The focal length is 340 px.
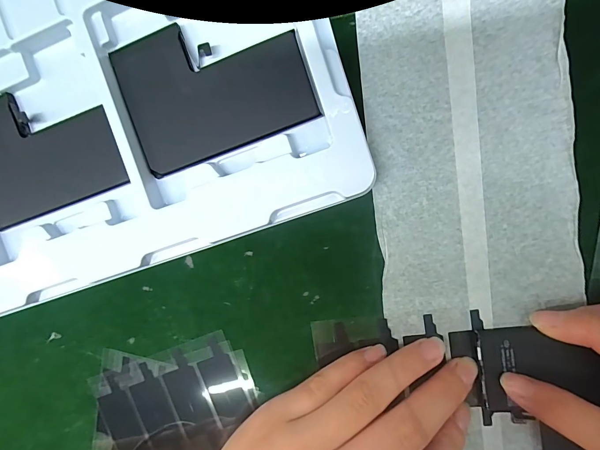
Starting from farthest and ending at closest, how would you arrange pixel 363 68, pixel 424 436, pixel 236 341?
pixel 236 341
pixel 363 68
pixel 424 436

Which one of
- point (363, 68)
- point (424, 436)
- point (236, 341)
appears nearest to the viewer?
point (424, 436)

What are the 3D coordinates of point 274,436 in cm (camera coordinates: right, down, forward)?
(-1.1, 9.6, 15.4)

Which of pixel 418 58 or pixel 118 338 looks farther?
pixel 118 338

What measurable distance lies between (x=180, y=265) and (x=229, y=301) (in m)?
0.032

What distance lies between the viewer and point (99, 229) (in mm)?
172

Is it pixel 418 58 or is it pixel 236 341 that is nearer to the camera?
pixel 418 58

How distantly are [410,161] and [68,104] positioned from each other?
177mm

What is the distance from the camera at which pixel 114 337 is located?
19.4 centimetres

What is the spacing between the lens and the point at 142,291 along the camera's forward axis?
0.187 meters

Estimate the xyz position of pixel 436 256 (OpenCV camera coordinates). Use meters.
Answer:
(0.066, 0.016, 0.165)

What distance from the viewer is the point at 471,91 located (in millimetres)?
156

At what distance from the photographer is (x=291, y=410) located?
158mm

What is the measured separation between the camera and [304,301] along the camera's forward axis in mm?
175

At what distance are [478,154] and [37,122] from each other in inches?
8.89

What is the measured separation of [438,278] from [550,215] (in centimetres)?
5.7

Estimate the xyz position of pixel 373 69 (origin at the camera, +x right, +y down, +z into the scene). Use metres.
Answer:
(0.035, -0.073, 0.161)

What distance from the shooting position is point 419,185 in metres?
0.163

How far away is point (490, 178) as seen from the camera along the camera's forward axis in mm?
159

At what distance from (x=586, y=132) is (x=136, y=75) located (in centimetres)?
21.1

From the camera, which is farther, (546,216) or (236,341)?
(236,341)

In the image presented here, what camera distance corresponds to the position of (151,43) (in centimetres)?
17.0

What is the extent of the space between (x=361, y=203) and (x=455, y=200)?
0.044m
